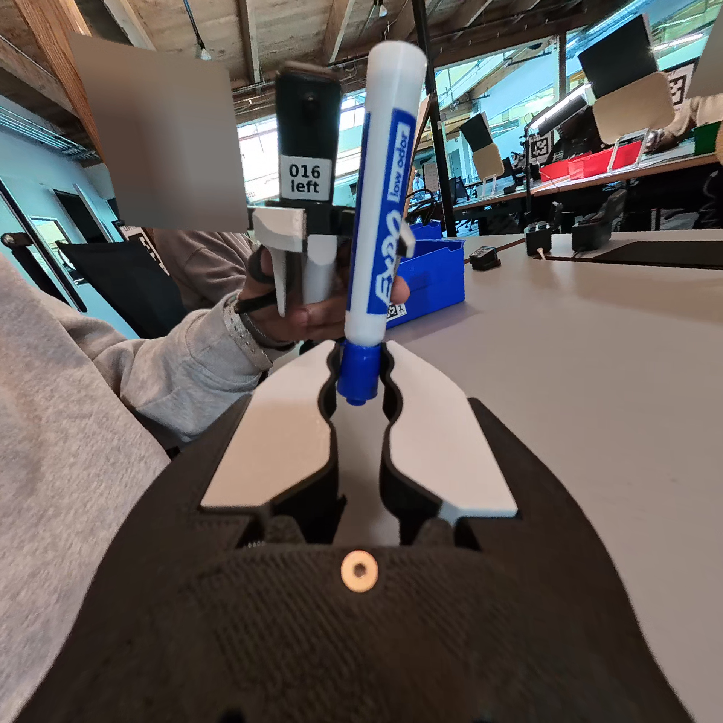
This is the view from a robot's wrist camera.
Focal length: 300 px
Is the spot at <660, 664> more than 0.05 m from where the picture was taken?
Yes
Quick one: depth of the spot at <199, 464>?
7.2 cm, roughly.
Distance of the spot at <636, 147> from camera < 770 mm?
No
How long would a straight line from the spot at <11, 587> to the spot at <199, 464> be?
About 23.5 cm, straight-line.
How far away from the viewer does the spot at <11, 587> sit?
Maybe 18.4 cm.
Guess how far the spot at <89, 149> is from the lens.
Approximately 442.8 cm.
